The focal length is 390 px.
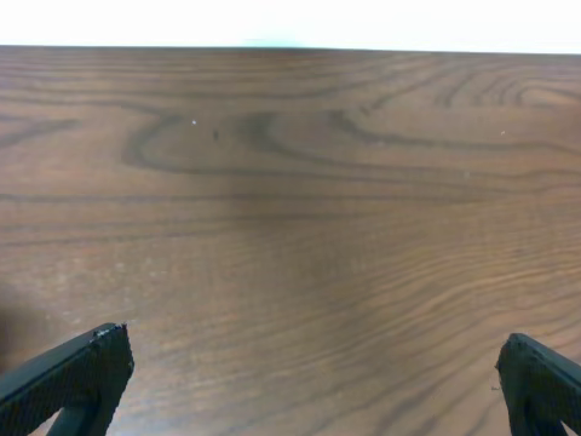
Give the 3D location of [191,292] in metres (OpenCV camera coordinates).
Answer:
(-0.069, 0.052, 0.280)

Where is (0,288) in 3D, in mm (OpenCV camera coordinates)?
(-185, 45, 259)

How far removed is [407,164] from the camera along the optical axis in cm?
34.2

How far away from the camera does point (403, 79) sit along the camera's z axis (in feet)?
1.199

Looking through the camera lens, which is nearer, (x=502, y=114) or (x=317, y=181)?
(x=317, y=181)

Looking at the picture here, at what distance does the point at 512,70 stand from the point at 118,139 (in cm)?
38.7

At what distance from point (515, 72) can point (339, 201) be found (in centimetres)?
25.3

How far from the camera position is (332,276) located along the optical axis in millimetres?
303

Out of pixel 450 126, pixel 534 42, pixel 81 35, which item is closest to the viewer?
pixel 81 35

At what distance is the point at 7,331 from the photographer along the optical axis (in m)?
0.254

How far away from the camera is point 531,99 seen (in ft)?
1.288

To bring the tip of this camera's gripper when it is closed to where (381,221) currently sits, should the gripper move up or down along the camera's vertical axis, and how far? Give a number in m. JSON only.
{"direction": "up", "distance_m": 0.032}

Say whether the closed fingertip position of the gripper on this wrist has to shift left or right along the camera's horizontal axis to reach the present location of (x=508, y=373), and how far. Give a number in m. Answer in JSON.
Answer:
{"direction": "right", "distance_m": 0.046}

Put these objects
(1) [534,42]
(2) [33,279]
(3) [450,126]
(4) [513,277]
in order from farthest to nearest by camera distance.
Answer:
(1) [534,42]
(3) [450,126]
(4) [513,277]
(2) [33,279]

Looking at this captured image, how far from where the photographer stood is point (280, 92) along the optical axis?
33.6 cm

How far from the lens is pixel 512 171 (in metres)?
0.364

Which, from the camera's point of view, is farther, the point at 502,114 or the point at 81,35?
the point at 502,114

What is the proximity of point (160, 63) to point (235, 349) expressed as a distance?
0.231 meters

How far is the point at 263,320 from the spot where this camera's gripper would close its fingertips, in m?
0.195

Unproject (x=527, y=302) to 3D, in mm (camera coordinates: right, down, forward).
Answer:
(206, 73, 330)

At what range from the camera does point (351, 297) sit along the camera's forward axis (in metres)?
0.301

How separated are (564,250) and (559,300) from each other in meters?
0.049

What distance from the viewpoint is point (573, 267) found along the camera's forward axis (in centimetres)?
34.9

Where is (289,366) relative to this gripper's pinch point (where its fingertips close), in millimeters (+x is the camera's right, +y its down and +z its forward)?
(-5, 71, 185)

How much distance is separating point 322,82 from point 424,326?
0.224 metres

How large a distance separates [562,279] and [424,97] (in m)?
0.210

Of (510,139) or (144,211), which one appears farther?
(510,139)
